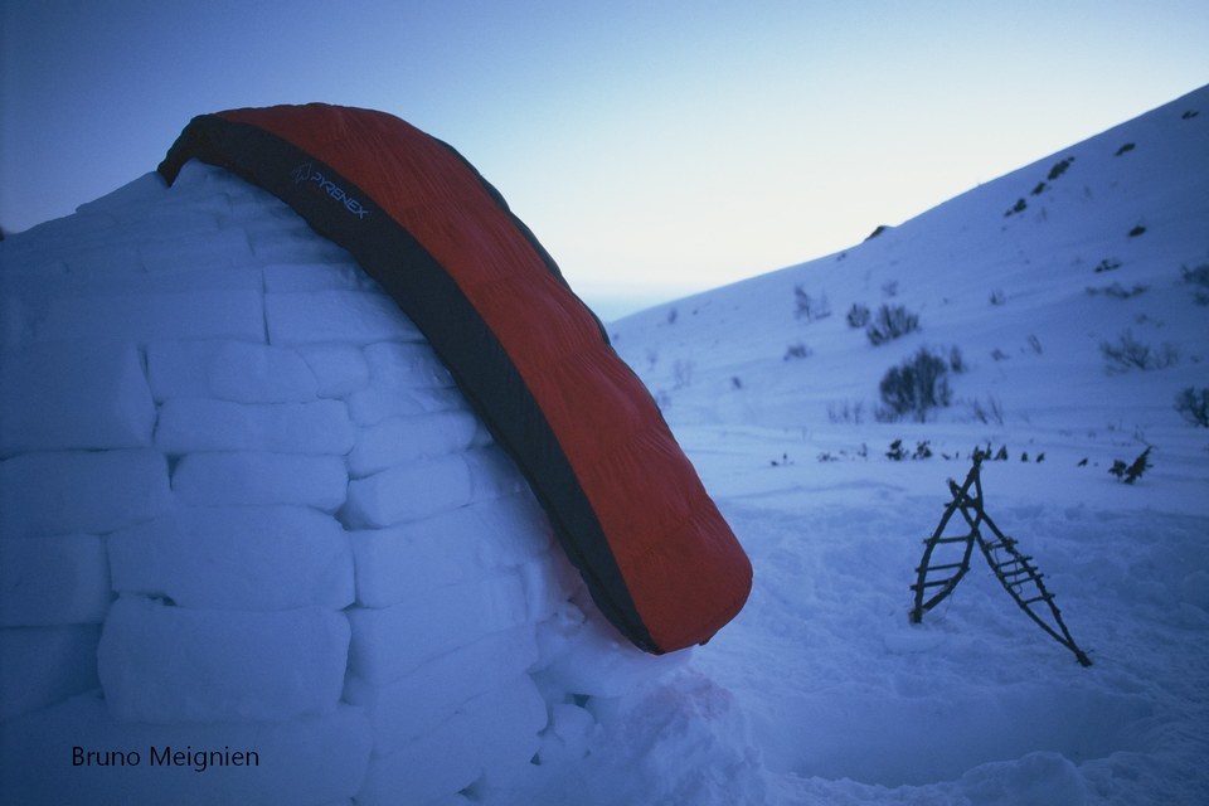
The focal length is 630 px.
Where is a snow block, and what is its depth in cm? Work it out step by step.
Pixel: (221, 661)
Edge pixels: (97, 661), (344, 664)
Span in the image = sqrt((344 - 97)**2 + (664 - 661)**2) = 247 px
Physical span ~ 57.5 cm
Depth = focal length * physical span / span in the image = 630 * 57.5 / 247 = 146.7 cm
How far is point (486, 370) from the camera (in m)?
1.793
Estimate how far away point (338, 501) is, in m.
1.638
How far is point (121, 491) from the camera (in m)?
1.484
